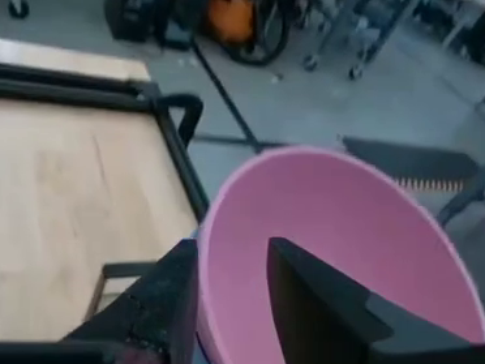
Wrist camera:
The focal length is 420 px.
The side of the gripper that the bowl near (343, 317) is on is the right.
